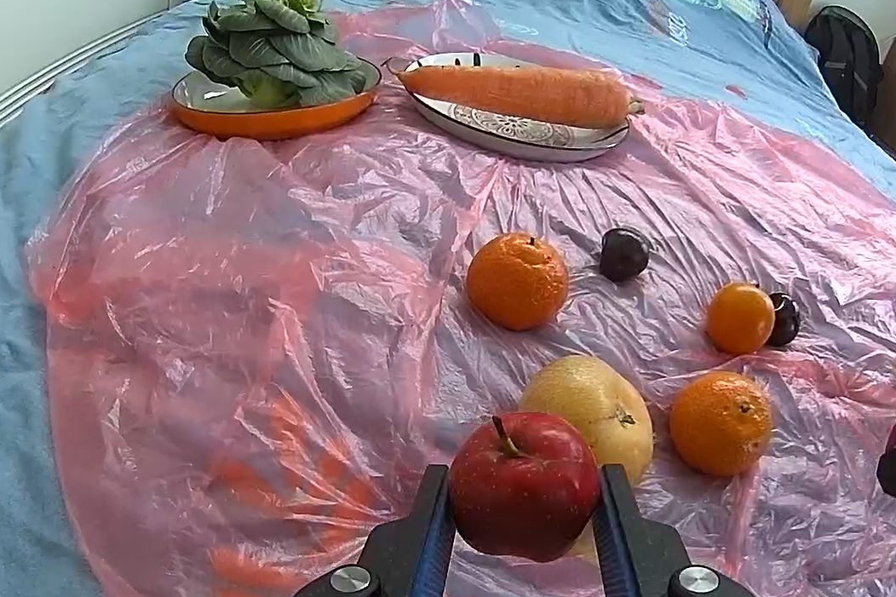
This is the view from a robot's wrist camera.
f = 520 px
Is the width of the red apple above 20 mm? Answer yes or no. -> Yes.
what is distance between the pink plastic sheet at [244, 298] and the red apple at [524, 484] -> 148 mm.
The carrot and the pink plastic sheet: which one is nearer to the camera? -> The pink plastic sheet.
